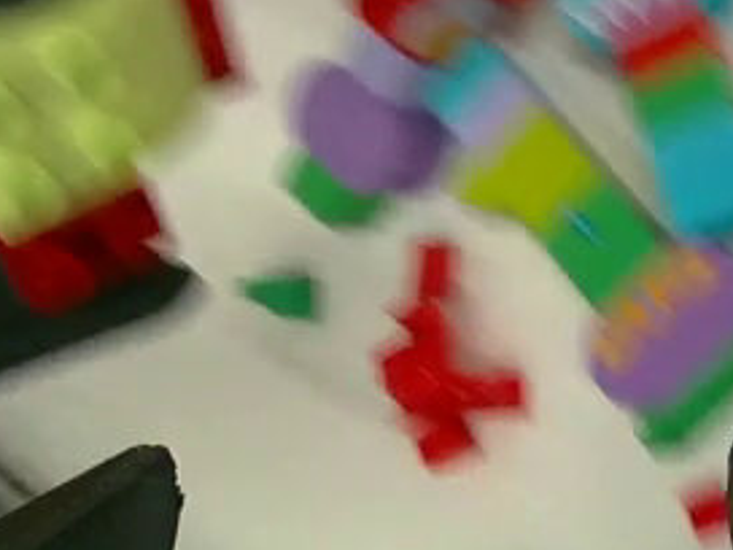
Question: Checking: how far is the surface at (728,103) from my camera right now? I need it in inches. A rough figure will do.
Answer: I'd say 13 in.

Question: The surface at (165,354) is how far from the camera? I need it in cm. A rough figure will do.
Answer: About 53 cm from the camera.

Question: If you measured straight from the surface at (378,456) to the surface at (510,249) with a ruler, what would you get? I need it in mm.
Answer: 103 mm

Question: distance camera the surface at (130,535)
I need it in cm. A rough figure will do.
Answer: Approximately 13 cm.

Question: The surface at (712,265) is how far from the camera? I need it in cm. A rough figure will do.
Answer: Roughly 34 cm.

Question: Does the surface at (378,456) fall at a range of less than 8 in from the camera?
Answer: no

